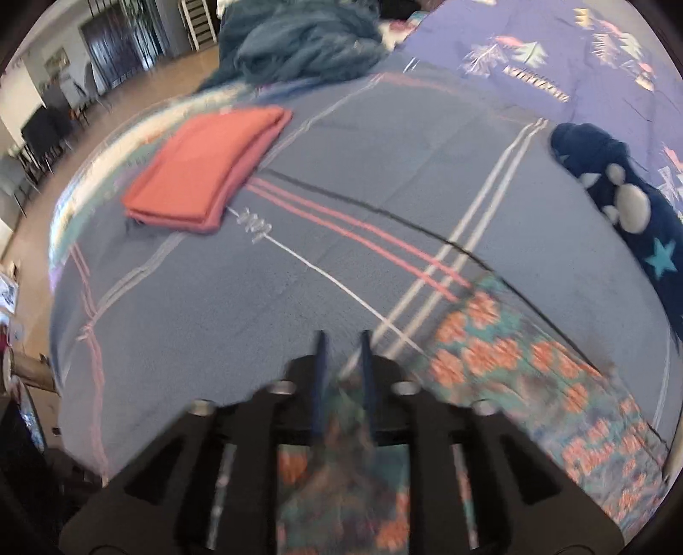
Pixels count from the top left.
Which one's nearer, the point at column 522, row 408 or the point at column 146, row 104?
The point at column 522, row 408
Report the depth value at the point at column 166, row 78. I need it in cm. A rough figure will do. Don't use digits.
Two hundred centimetres
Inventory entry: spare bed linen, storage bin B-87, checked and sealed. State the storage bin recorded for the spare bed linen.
The spare bed linen is recorded in storage bin B-87.
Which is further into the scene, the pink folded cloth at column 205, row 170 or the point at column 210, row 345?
The pink folded cloth at column 205, row 170
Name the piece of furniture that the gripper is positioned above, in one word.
Bed
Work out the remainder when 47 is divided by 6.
The remainder when 47 is divided by 6 is 5.
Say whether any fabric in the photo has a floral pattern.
Yes, there is a fabric with a floral pattern.
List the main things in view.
Folded cloth, floral fabric, rumpled garment, patterned sheet, chairs, gripper
